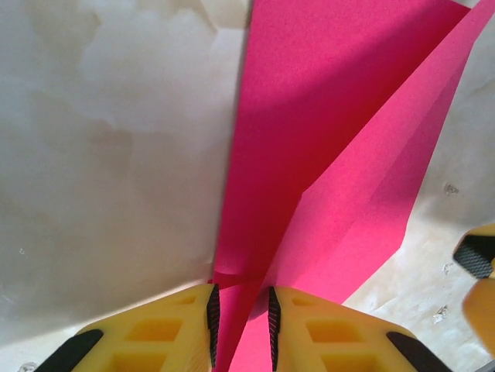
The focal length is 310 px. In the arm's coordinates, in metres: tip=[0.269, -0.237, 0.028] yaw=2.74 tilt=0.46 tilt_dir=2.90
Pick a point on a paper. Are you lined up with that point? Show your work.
Paper: pixel (349, 83)
Going straight down, the gripper lands at: (233, 282)
Offset right in the picture: about 0.041 m
Offset up in the picture: about 0.062 m
Picture right, in the arm's axes = (cos(yaw), sin(yaw)) = (cos(2.74), sin(2.74)) = (-0.920, 0.391)
Picture up, in the arm's axes = (-sin(yaw), cos(yaw)) = (-0.391, -0.920)
Move = offset right * picture right + offset up * picture up = 0.041 * (-0.920, 0.391) + 0.062 * (-0.391, -0.920) = (-0.062, -0.041) m
New position = tip + move = (0.269, -0.237) + (-0.062, -0.041) = (0.207, -0.278) m
Length of the move = sqrt((-0.062)^2 + (-0.041)^2) = 0.074 m
Lined up (within 0.02 m)? 0.074 >= 0.02, so no
